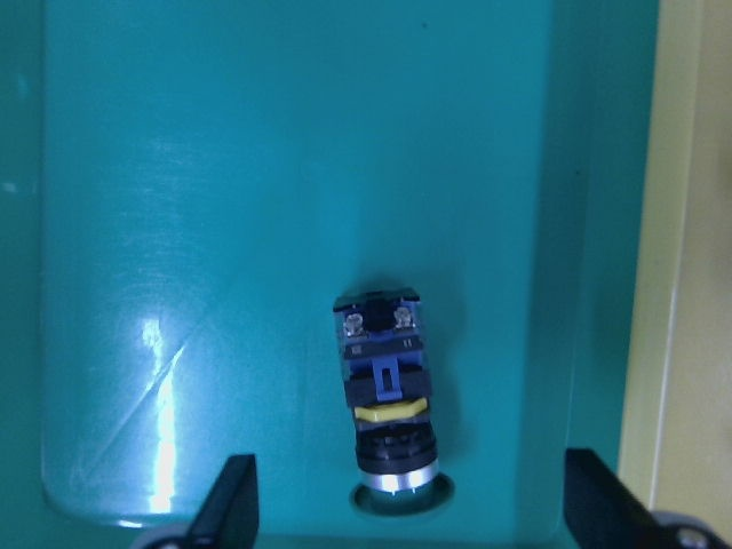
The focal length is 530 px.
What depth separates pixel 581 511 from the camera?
135 millimetres

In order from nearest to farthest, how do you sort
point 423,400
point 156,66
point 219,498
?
point 219,498 → point 423,400 → point 156,66

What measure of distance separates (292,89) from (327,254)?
0.06 metres

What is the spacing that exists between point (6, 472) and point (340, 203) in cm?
16.3

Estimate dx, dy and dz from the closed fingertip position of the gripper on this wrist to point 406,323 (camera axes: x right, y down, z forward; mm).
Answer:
(1, -42, 16)

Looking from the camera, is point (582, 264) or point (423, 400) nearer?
point (423, 400)

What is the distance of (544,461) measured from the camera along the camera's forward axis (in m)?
0.21

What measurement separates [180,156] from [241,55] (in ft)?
0.14

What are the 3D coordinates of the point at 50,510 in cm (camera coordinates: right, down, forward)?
(-12.9, 9.6, 21.4)

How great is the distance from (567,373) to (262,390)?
0.394ft

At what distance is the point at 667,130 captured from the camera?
0.567 ft

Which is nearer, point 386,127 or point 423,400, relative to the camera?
point 423,400

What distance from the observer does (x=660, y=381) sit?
18.3 centimetres

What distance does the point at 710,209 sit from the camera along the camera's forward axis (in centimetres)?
20.3

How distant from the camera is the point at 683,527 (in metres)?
0.10

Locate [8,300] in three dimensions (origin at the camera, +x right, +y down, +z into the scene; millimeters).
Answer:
(-133, 10, 196)

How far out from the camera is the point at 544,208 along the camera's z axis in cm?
20.3

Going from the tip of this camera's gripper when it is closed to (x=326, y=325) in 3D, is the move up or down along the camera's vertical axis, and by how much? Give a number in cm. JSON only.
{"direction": "up", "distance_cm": 3.8}

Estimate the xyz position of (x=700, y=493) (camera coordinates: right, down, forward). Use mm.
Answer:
(135, 89, 214)

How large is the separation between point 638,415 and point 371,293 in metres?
0.10

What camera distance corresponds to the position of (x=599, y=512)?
124mm

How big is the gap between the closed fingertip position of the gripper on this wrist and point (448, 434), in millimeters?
56

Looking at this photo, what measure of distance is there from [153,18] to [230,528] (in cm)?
17.7

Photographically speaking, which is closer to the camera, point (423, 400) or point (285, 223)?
point (423, 400)

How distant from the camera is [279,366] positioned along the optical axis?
0.21 metres

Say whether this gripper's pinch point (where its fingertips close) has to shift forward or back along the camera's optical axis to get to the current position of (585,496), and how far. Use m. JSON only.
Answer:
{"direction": "back", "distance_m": 0.028}

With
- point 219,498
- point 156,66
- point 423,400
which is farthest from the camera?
point 156,66
